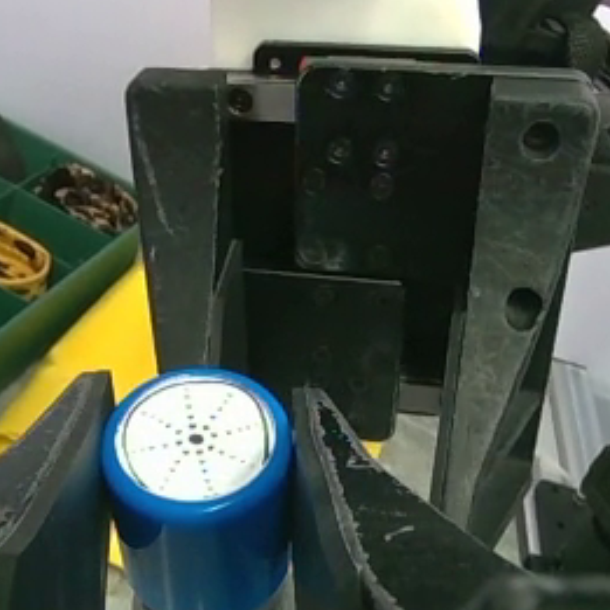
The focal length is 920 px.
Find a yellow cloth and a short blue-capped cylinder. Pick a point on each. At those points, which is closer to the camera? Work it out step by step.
Yellow cloth: pixel (113, 335), depth ≈ 72.9 cm
Short blue-capped cylinder: pixel (199, 435), depth ≈ 12.4 cm
Compare the depths: 12.4 < 72.9
Answer: short blue-capped cylinder
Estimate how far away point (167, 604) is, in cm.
12.6
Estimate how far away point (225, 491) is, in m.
0.115
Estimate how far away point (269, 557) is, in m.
0.079
